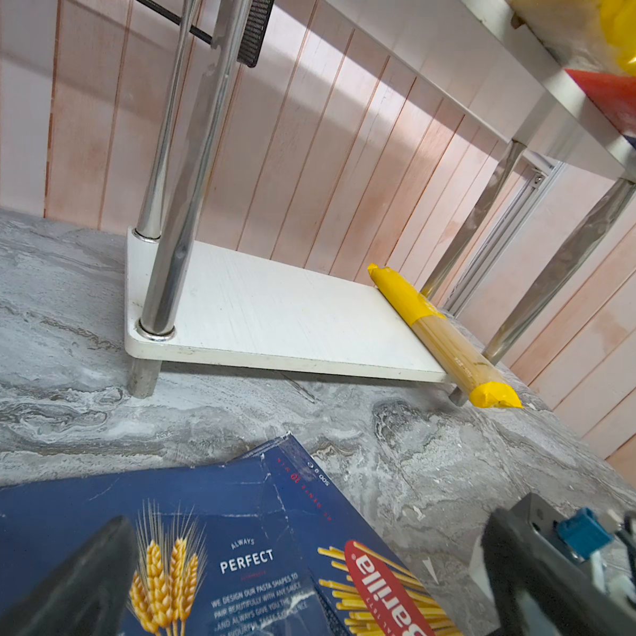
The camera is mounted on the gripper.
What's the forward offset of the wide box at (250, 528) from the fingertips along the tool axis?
Along the tool axis, the wide box at (250, 528) sits beyond the tool tip by 5.9 cm.
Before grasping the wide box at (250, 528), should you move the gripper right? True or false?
false
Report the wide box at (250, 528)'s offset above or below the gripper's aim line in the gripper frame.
For the arm to point straight at the wide box at (250, 528), its up/down shift in the gripper's own frame is 8.4 cm down.
